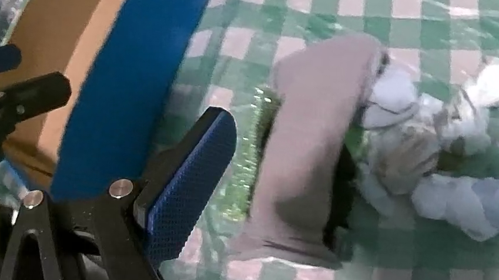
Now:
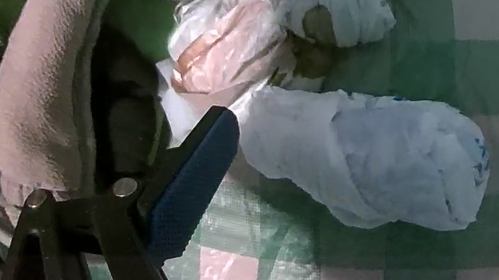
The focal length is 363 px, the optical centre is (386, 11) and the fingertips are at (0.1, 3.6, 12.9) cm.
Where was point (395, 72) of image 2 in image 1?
[489, 167]
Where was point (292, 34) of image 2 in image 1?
[443, 149]
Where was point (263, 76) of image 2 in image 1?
[429, 169]
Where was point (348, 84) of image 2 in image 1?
[467, 172]
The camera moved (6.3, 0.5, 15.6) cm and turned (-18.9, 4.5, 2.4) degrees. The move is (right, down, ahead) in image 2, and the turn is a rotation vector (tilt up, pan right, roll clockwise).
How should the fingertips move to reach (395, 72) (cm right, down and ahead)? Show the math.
In image 1: (489, 167)
Lens distortion: too large to triangulate
Depth ~ 15.8 cm
Right of the camera = (x - centre x) * depth / focal length = (395 - 386) * 15.8 / 363 = 0.4 cm
Down from the camera = (y - centre y) * depth / focal length = (72 - 11) * 15.8 / 363 = 2.7 cm
Offset = (right, down, depth) - fingertips = (0.4, 2.7, 15.8) - (0.1, 3.6, 12.9) = (0.3, -0.9, 2.9) cm
Is that point where the fingertips would close? no
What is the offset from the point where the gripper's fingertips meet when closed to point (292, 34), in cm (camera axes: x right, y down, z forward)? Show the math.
In image 1: (443, 149)
Lens distortion: too large to triangulate
Depth ~ 14.0 cm
Right of the camera = (x - centre x) * depth / focal length = (292 - 386) * 14.0 / 363 = -3.6 cm
Down from the camera = (y - centre y) * depth / focal length = (34 - 11) * 14.0 / 363 = 0.9 cm
Offset = (right, down, depth) - fingertips = (-3.6, 0.9, 14.0) - (0.1, 3.6, 12.9) = (-3.7, -2.7, 1.1) cm
Is that point where the fingertips would close? no
